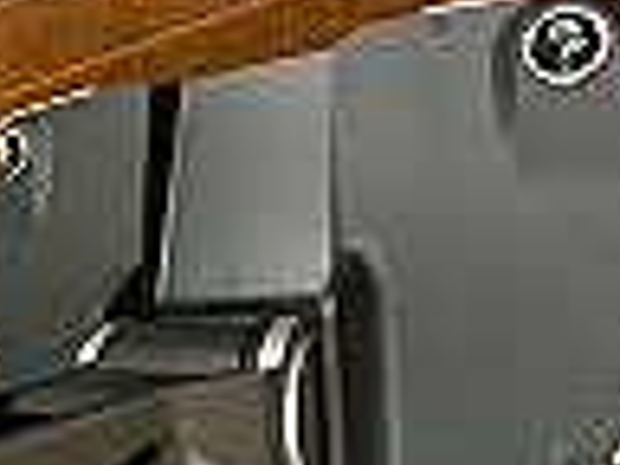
Estimate the distance between the camera and the point at (332, 100). I need it in mm.
=> 468
Can you tell me which is farther away, the point at (300, 164) or the point at (481, 306)?
=> point at (300, 164)
What's the distance to the point at (332, 313) from the camera position, in mm?
=> 403
